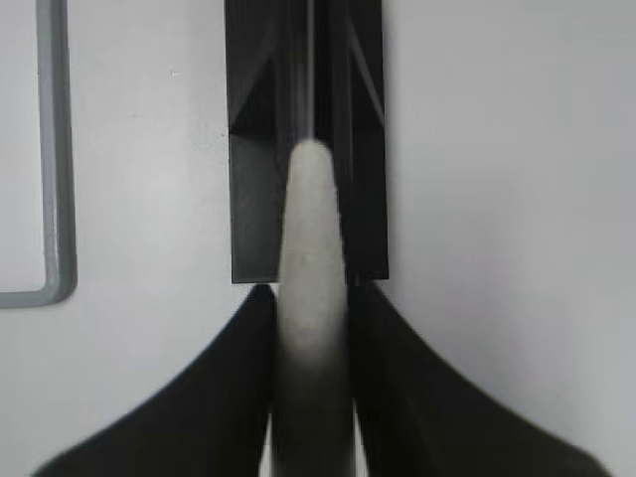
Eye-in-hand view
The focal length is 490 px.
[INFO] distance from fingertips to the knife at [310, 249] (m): 0.02
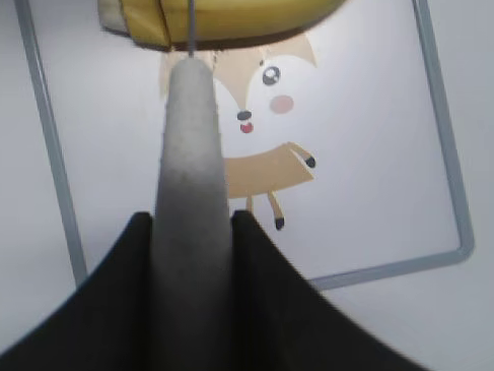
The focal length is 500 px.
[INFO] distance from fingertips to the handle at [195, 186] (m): 0.02
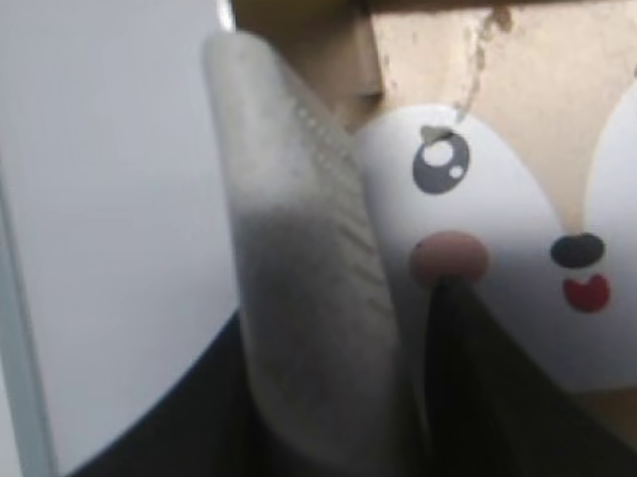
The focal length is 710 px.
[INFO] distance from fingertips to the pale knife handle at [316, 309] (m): 0.04
